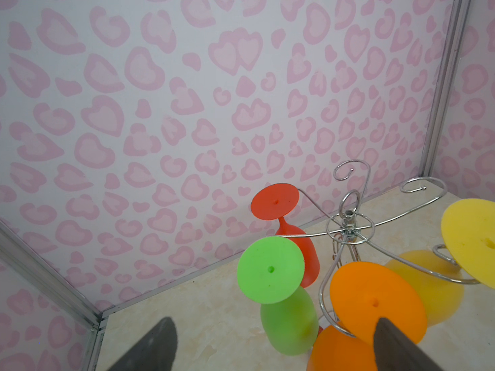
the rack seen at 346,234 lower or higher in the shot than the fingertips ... Higher.
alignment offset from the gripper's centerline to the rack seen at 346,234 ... Right by 9.3 centimeters, down by 6.7 centimeters.
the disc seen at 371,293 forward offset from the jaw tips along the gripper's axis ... 8.0 centimeters.
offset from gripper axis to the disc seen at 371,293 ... Right by 8.9 centimeters, down by 6.7 centimeters.
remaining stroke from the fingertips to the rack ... 16.5 centimeters.
